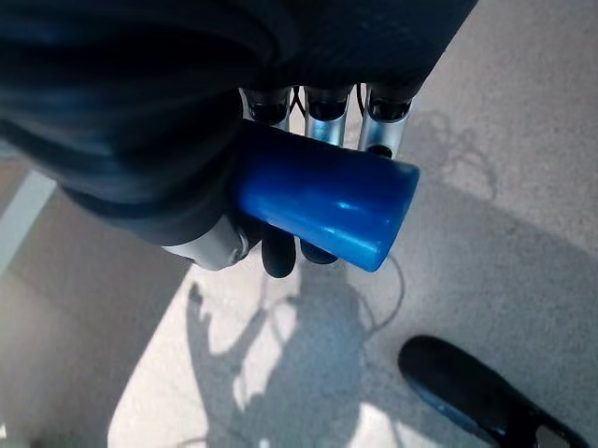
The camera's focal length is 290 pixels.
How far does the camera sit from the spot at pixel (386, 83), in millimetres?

85 millimetres, roughly.

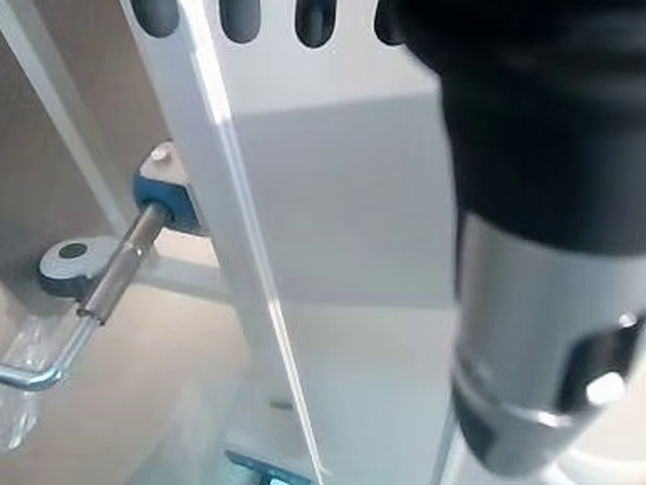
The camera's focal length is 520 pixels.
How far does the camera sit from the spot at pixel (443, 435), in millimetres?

379 millimetres, roughly.

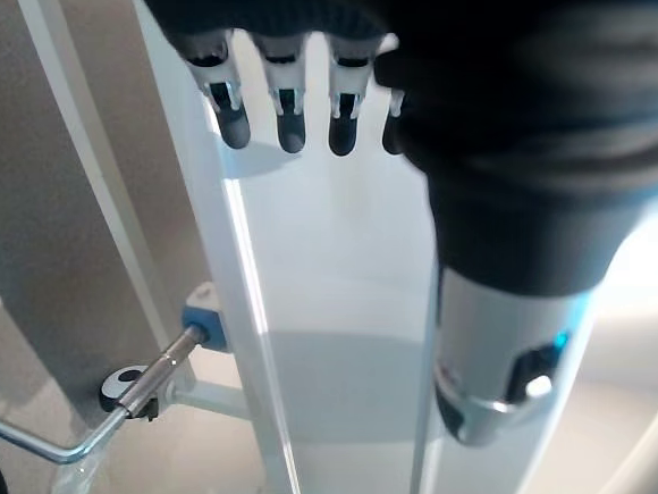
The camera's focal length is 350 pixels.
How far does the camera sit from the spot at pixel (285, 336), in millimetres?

236 millimetres, roughly.

